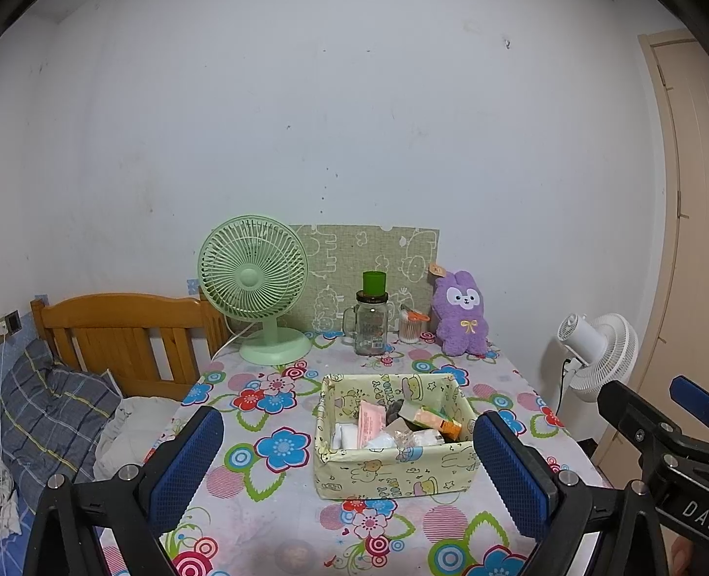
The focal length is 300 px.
Question: Is the green fan at (258, 287) nearer to the point the photo was taken from than the fabric storage box at (393, 475)? Return a boolean.
Answer: False

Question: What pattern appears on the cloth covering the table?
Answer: The cloth has a colorful pattern of flowers, leaves and circles on a pale background.

Question: Would you say pixel (134, 408) or pixel (200, 148) is farther from the camera?
Answer: Pixel (200, 148)

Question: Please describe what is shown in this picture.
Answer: The picture shows a table with a patterned cloth holding a green fan, a glass jar, a purple plush toy and a basket of small items, with a bed to the left, a white fan to the right and black gripper parts in the foreground.

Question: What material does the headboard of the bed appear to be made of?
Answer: Light brown wood

Question: Distance, the green fan at (258, 287) to the fabric storage box at (393, 475)? Roughly is fine.
Answer: 0.40 m

Question: So how far away from us is the desk at (256, 534) in this picture? Roughly is fine.
Answer: 0.25 m

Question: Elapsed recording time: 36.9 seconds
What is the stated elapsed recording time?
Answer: The elapsed recording time is 36.9 seconds.

